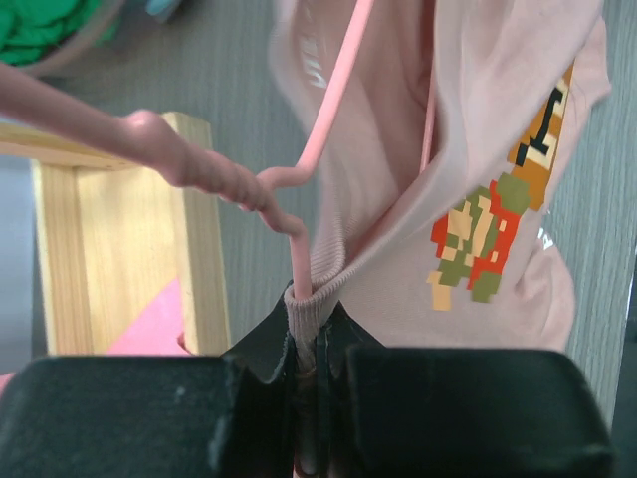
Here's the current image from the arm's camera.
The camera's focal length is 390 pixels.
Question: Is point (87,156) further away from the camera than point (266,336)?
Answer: yes

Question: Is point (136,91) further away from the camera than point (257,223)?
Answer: yes

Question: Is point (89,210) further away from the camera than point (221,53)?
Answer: yes

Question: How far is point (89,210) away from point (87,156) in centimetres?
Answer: 12.2 centimeters

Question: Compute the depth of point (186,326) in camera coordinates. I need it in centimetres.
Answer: 38.0 centimeters

